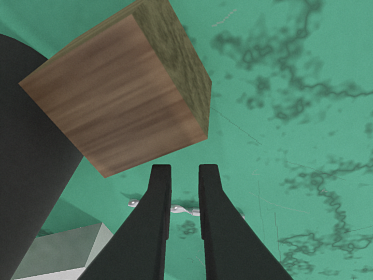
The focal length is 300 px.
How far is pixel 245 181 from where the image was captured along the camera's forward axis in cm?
15.3

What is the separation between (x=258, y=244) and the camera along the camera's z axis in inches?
2.61

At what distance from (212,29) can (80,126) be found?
5.9 cm

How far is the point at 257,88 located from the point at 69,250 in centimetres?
14.2

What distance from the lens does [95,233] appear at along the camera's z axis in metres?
0.179

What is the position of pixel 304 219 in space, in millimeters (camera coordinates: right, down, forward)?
(65, 44, 165)

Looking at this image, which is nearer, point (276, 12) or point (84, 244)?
point (276, 12)

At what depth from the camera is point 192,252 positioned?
194mm

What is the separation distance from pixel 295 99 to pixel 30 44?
0.110 meters

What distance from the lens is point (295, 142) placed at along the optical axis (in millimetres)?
136

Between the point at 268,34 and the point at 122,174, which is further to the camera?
the point at 122,174

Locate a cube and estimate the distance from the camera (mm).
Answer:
(127, 89), 83 mm

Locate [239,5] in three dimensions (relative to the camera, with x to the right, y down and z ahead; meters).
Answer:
(0.019, -0.047, 0.105)

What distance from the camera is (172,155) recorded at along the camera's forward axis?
0.148m

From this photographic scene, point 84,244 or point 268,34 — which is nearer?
point 268,34

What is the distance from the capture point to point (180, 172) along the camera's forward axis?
0.505 ft

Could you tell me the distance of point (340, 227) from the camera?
166 millimetres

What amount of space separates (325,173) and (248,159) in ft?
0.123
